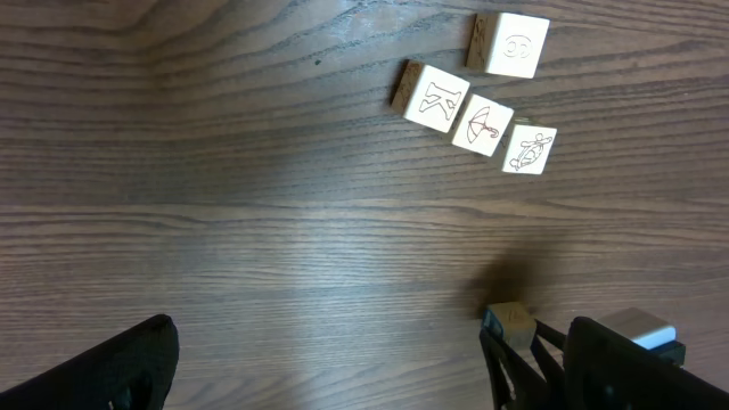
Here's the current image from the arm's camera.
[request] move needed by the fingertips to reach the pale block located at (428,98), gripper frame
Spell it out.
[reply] Right: three centimetres; up: four centimetres; forward: thirteen centimetres
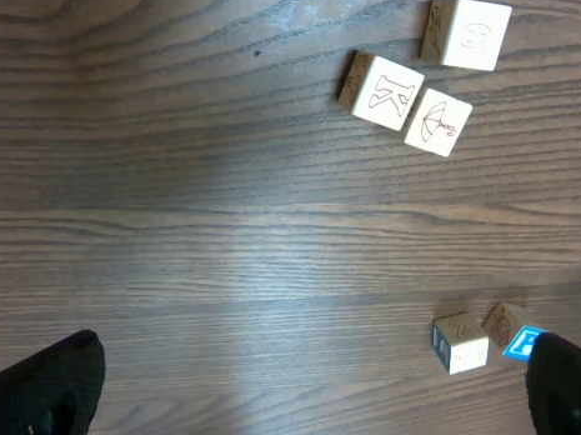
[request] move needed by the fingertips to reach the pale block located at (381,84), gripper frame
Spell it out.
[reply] Right: four centimetres; up: four centimetres; forward: thirteen centimetres
